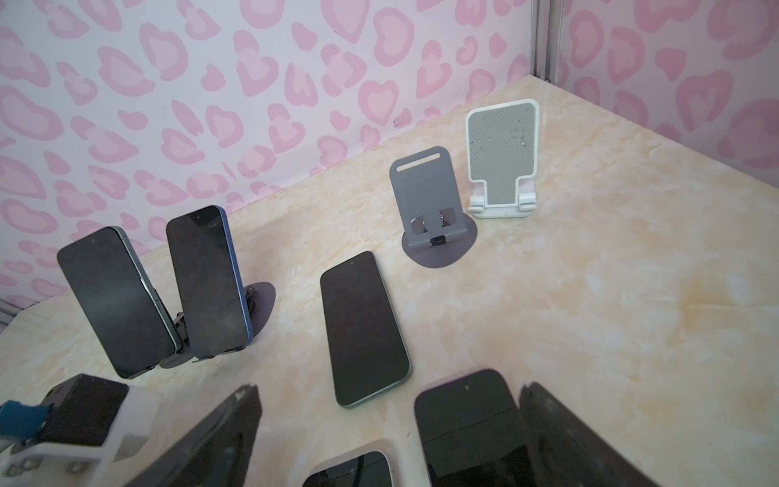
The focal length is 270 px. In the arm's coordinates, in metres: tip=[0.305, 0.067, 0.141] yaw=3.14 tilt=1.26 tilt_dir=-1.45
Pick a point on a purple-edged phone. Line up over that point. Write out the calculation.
Purple-edged phone: pixel (468, 417)
Where the gripper would land: (450, 459)
Offset right in the picture: about 0.016 m
Offset up in the picture: about 0.021 m
Picture right, in the arm's axes = (cos(yaw), sin(yaw)) = (cos(3.14), sin(3.14)) = (-1.000, 0.002)
Picture up, in the arm's axes = (-sin(yaw), cos(yaw)) = (-0.002, -1.000)
Move = offset right * picture right + offset up * picture up = 0.016 * (-1.000, 0.002) + 0.021 * (-0.002, -1.000) = (-0.016, -0.021) m
Goal = tip + move = (0.305, 0.067) + (-0.016, -0.021) = (0.289, 0.046) m
Length of the move = sqrt((-0.016)^2 + (-0.021)^2) = 0.026 m
Lined up already (within 0.02 m)? 0.026 >= 0.02, so no
